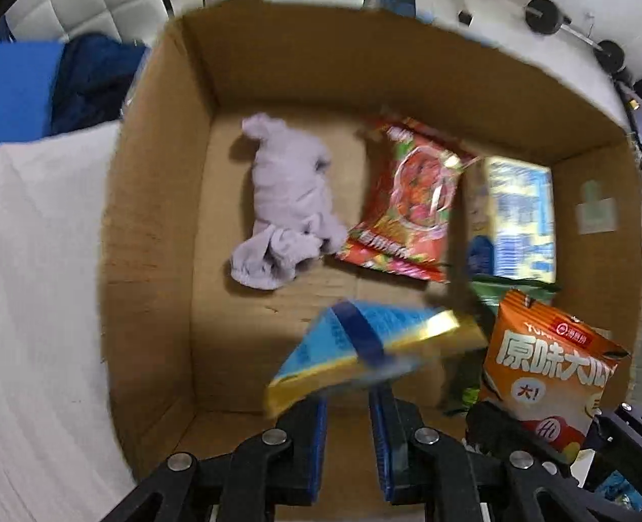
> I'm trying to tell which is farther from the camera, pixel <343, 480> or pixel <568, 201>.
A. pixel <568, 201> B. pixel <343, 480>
A.
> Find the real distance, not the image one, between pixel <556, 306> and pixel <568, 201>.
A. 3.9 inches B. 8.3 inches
A.
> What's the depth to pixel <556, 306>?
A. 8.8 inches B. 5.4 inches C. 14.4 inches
A.
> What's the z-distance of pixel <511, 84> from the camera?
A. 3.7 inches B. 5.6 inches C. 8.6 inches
B.
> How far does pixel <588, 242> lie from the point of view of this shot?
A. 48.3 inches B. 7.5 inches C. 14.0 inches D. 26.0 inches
B.
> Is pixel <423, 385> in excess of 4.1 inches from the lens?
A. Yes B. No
A.
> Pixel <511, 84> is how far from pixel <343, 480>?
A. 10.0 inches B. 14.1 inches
A.
